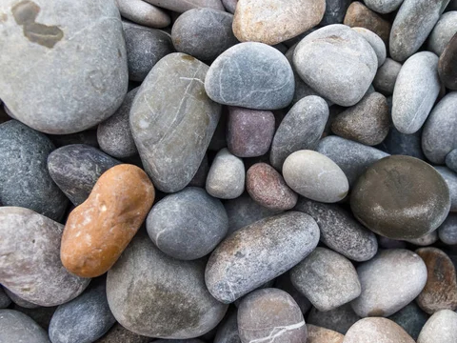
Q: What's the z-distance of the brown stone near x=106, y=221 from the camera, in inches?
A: Estimated at 13.5 in.
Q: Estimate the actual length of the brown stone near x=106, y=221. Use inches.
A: Estimated 3.0 in.
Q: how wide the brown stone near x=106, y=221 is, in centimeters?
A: 3.9 cm
